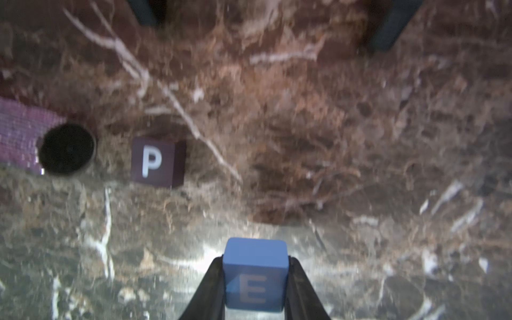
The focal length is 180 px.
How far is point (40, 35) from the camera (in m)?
0.135
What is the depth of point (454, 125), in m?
0.108
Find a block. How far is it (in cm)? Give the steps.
Location: (255, 259)
Opposite edges: (224, 272), (287, 276)
Apparent span = √((287 - 224)² + (276 - 272)²) = 63 px
Actual span ≈ 2.8 cm
Depth = focal length × actual span / apparent span = 180 × 2.8 / 63 = 8.0 cm
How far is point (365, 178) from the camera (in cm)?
11.7
